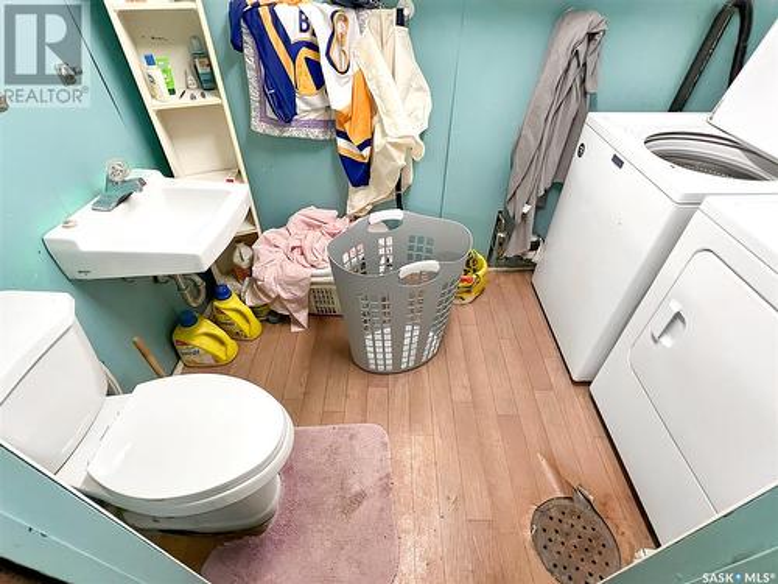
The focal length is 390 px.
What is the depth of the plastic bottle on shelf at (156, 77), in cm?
141.6
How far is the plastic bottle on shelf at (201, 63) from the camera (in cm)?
148.7
